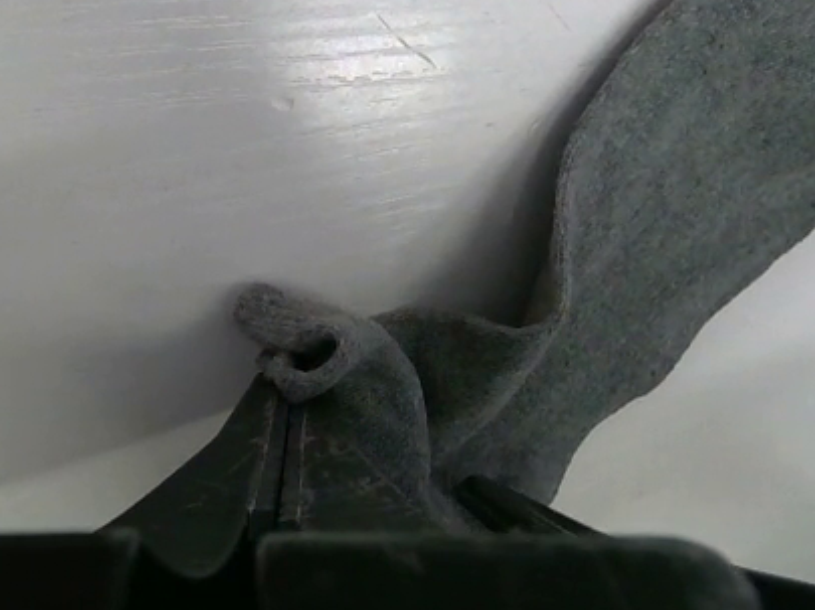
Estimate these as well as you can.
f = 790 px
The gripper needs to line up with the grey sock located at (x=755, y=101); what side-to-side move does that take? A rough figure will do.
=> 10 centimeters to the right
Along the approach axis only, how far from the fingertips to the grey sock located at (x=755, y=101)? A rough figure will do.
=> 5 centimeters
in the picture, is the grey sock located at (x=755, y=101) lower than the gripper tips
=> no
